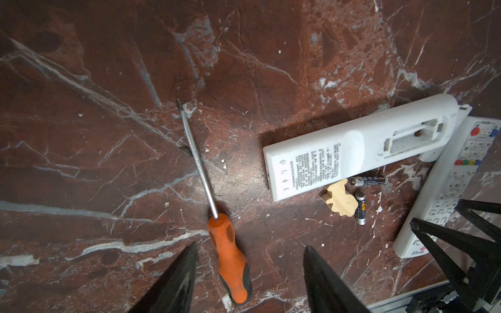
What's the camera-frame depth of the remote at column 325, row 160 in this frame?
14.8 cm

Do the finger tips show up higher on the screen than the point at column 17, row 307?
yes

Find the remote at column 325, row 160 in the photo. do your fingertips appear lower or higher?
lower

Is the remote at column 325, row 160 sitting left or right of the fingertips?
right

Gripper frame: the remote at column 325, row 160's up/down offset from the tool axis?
up by 1.8 cm

